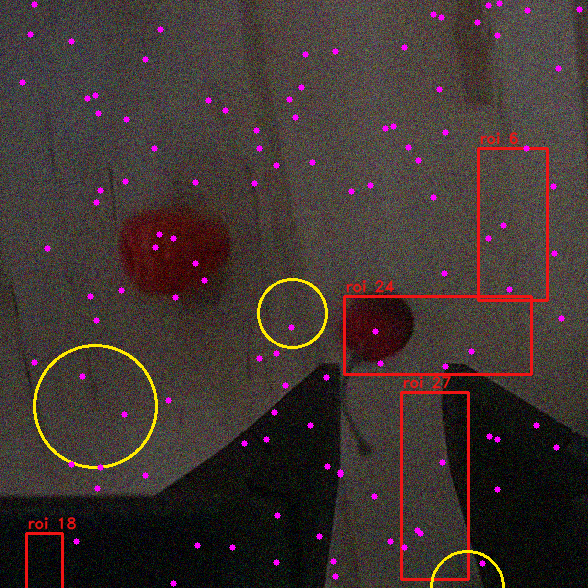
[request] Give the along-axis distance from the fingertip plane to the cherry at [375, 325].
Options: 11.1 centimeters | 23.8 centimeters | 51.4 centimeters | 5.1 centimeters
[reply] 5.1 centimeters
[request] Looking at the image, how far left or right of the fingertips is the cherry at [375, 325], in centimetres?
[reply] left: 0.3 centimeters
